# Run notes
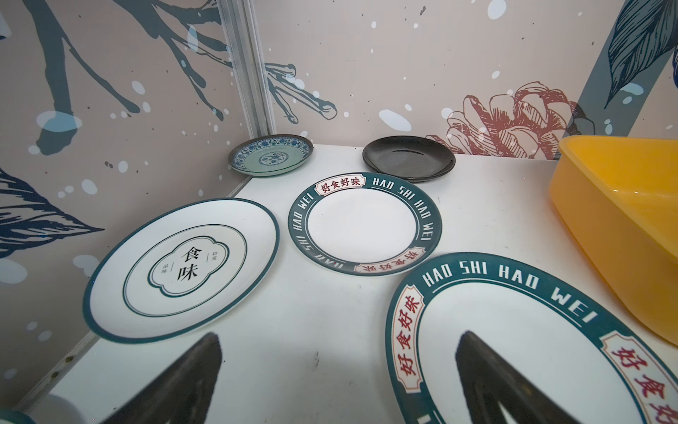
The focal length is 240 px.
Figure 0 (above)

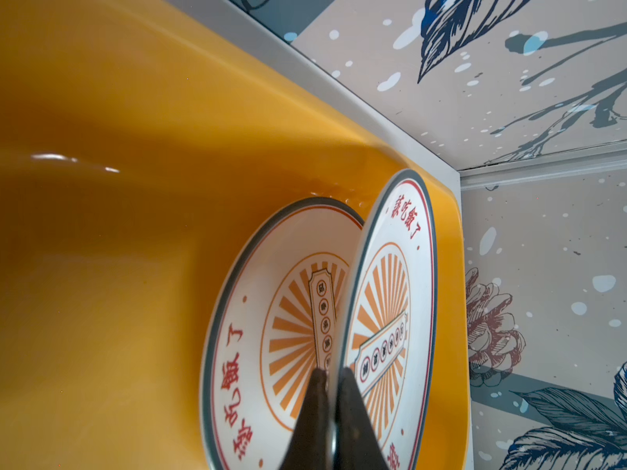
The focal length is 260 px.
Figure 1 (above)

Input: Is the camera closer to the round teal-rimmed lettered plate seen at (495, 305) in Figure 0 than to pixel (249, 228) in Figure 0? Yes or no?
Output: yes
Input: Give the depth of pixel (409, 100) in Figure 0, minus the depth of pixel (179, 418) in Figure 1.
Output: 30.2 cm
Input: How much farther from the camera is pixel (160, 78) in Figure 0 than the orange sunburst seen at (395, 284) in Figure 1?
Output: 13.6 cm
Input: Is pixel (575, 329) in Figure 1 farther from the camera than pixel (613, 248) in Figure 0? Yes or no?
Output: yes
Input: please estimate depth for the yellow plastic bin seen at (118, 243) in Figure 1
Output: about 11.1 cm
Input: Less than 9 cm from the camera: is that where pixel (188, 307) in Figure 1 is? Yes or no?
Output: no
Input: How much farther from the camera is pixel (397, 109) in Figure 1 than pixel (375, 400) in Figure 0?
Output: 16.4 cm
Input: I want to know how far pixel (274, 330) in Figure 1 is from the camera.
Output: about 15.6 cm
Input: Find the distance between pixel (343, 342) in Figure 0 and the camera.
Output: about 19.2 cm
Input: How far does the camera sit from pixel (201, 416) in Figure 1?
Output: about 11.5 cm
